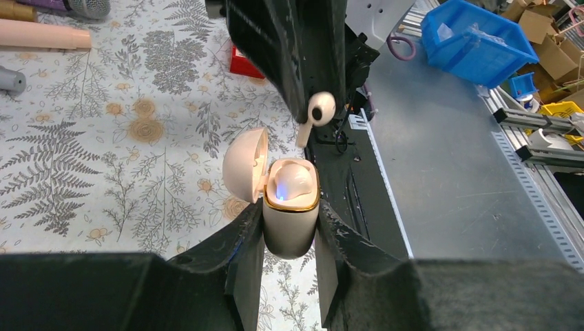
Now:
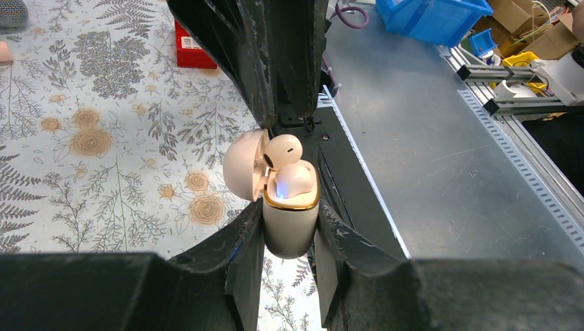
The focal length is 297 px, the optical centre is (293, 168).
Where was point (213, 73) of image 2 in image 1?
[260, 82]
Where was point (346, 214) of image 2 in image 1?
[366, 234]
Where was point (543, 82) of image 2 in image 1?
[581, 135]
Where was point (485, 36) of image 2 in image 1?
[526, 80]
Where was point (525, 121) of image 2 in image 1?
[557, 173]
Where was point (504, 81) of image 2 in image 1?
[541, 130]
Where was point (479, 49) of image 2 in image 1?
[518, 91]
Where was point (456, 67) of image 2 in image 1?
[493, 109]
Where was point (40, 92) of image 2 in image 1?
[109, 79]
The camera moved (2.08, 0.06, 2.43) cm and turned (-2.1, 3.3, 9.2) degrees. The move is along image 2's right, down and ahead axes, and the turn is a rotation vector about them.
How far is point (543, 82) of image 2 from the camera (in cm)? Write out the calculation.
Match in image 1: (581, 135)
Lens distortion: small
With the camera's turn undone = (581, 135) rotated by (2.1, -3.3, -9.2) degrees = (542, 84)
Parallax in y = 84 − 82 = 2 px, too small to triangulate
Depth by eye ≈ 76.6 cm
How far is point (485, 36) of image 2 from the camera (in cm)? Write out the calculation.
Match in image 1: (526, 80)
Lens distortion: small
With the camera's turn undone = (526, 80) rotated by (2.1, -3.3, -9.2) degrees = (485, 38)
Parallax in y = 38 − 36 = 2 px, too small to triangulate
Depth by eye ≈ 250.0 cm
